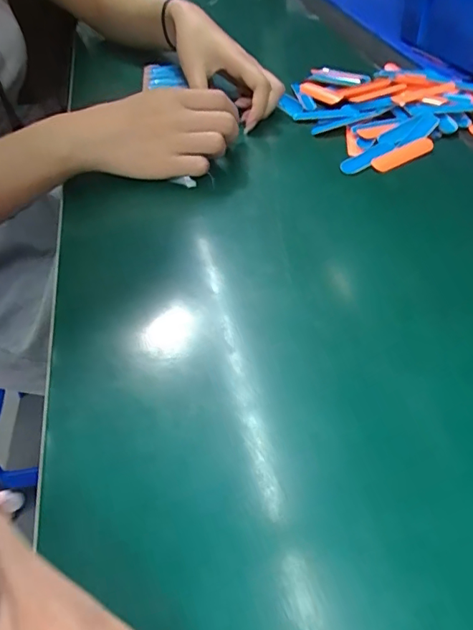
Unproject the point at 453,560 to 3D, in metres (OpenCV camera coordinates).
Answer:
(0.089, 0.101, 0.199)

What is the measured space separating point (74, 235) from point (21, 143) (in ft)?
0.31

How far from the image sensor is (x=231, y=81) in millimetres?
481

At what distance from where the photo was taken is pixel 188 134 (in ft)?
1.25

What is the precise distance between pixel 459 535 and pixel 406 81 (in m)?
0.45

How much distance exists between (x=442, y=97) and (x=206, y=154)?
249mm

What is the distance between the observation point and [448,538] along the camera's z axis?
203 millimetres

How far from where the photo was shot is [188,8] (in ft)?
1.49

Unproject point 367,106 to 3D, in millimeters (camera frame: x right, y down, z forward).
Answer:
(130, -208, 481)

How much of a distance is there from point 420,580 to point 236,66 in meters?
0.43

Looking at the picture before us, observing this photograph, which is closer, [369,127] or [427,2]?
[369,127]

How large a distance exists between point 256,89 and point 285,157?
76 millimetres

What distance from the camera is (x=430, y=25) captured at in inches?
22.20

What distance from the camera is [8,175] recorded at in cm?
36.7

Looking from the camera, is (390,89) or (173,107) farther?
(390,89)

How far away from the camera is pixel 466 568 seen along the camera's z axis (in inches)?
7.71

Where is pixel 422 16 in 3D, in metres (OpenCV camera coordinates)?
(0.215, -0.346, 0.559)

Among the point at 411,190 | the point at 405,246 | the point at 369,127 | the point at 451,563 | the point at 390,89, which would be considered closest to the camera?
the point at 451,563

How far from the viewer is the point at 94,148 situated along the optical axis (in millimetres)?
368

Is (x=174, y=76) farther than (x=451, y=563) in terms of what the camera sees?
Yes

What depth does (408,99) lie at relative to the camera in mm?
484

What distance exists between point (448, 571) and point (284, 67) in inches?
39.95

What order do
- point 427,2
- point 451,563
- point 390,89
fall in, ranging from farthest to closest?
1. point 427,2
2. point 390,89
3. point 451,563
